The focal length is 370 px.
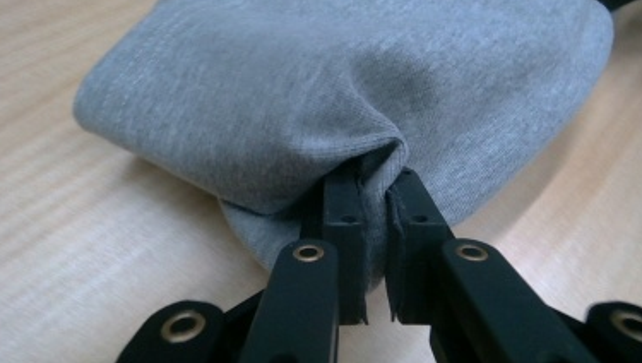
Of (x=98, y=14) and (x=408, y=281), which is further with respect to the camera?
(x=98, y=14)

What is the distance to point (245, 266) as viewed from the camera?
11.6cm

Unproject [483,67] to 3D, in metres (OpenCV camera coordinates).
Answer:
(0.041, -0.029, 0.091)

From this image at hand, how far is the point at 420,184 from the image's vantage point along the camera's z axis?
0.090m

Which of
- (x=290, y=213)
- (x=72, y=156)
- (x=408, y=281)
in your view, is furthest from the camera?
(x=72, y=156)

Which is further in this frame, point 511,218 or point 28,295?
point 511,218

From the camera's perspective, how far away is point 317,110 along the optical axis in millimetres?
84

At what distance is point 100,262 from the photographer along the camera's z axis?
0.379 feet

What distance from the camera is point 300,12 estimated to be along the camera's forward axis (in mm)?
105

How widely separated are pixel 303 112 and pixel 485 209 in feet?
0.304

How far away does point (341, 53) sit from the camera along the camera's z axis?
0.084 metres

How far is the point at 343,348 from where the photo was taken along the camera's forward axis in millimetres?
114

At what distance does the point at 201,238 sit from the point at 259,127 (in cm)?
5.5

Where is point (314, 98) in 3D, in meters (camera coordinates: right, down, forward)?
(-0.001, -0.019, 0.083)

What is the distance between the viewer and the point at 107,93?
0.308ft

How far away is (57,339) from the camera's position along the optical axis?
10.6 centimetres

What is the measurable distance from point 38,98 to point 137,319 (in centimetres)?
9.0

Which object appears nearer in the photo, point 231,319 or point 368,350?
point 231,319

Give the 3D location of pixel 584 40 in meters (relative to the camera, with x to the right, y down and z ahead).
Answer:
(0.088, -0.047, 0.119)

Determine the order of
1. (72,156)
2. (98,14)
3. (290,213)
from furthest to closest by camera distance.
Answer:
1. (98,14)
2. (72,156)
3. (290,213)

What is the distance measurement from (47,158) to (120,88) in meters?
0.056

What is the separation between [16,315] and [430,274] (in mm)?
114

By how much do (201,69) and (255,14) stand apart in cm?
2.8
